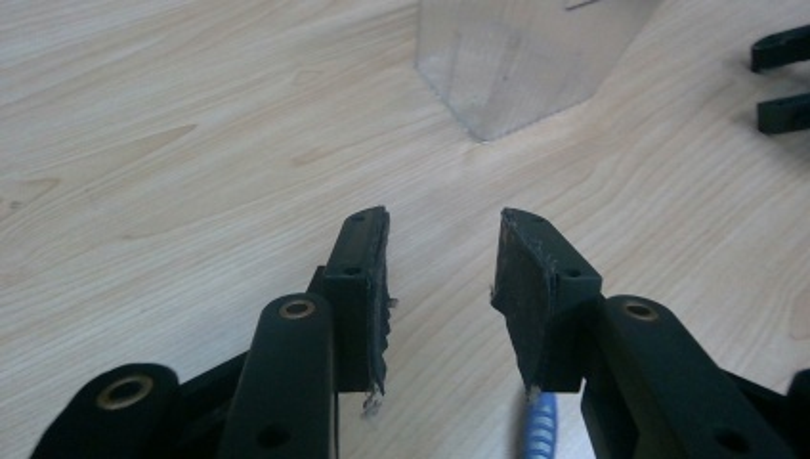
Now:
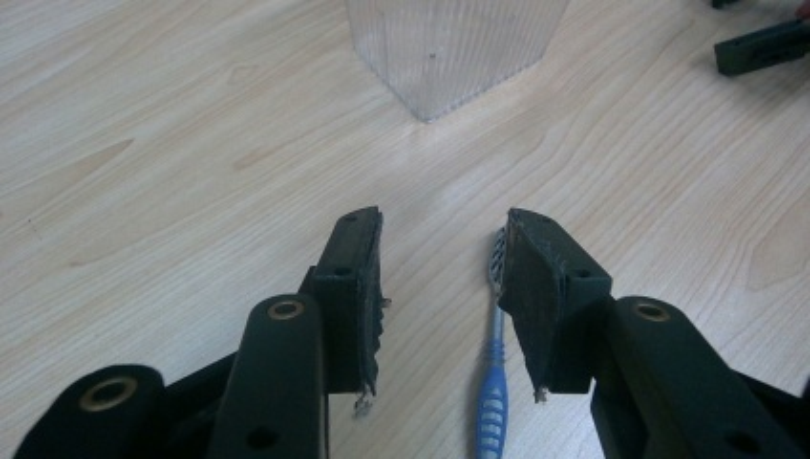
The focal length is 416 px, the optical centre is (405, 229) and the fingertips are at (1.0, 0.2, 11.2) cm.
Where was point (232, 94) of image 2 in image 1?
[295, 94]
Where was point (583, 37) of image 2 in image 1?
[631, 83]
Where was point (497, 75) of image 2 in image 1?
[550, 107]
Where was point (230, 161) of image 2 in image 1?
[289, 156]
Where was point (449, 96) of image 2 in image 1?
[505, 121]
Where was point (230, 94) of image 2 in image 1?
[293, 94]
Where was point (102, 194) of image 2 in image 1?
[161, 172]
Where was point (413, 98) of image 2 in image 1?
[471, 119]
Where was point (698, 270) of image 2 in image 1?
[740, 313]
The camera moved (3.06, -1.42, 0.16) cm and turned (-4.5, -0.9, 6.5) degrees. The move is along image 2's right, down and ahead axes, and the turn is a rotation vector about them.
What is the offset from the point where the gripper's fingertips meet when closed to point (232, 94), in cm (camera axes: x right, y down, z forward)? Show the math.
Match in image 1: (295, 94)
Lens distortion: small
Corrected for the turn = (295, 94) rotated by (4.5, 0.9, -6.5) degrees = (282, 71)
Disparity in x = 282 - 232 = 50 px
Pixels from centre = 282 - 405 = -123 px
Depth = (focal length * move right - pixels from centre * move ahead) / disparity = (416 * 3.06 - (-123) * 0.16) / 50 = (1272.96 - (-19.68)) / 50 = 1292.64 / 50 = 25.9 cm
Right of the camera = (x - centre x) * depth / focal length = (232 - 405) * 25.9 / 416 = -10.8 cm
Down from the camera = (y - centre y) * depth / focal length = (94 - 229) * 25.9 / 416 = -8.4 cm
From the fingertips = (right, down, depth) - fingertips = (-10.8, -8.4, 25.9) - (1.0, 0.2, 11.2) = (-11.8, -8.6, 14.7) cm
Between the fingers? no
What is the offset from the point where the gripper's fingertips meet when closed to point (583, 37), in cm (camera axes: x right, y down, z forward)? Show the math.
Match in image 1: (631, 83)
Lens distortion: small
Corrected for the turn = (631, 83) rotated by (4.5, 0.9, -6.5) degrees = (627, 17)
Disparity in x = 627 - 583 = 44 px
Pixels from centre = 627 - 405 = 222 px
Depth = (focal length * move right - pixels from centre * move ahead) / disparity = (416 * 3.06 - 222 * 0.16) / 44 = (1272.96 - 35.52) / 44 = 1237.44 / 44 = 28.1 cm
Right of the camera: about 12.1 cm
Down from the camera: about -13.1 cm
From the fingertips = (right, down, depth) - fingertips = (12.1, -13.1, 28.1) - (1.0, 0.2, 11.2) = (11.1, -13.3, 16.9) cm
Between the fingers? no
